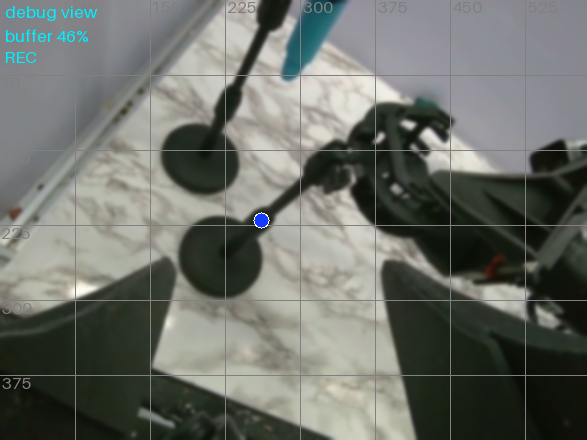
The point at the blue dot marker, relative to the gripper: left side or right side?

left

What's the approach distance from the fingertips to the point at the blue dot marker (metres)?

0.15

